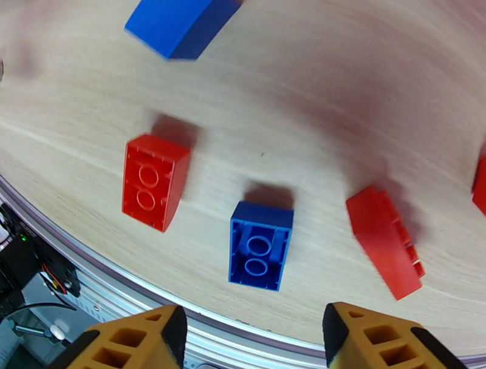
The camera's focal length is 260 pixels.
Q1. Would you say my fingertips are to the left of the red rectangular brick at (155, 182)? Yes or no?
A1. no

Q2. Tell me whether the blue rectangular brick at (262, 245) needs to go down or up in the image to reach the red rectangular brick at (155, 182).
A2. up

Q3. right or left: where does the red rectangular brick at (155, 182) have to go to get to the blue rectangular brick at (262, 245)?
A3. right

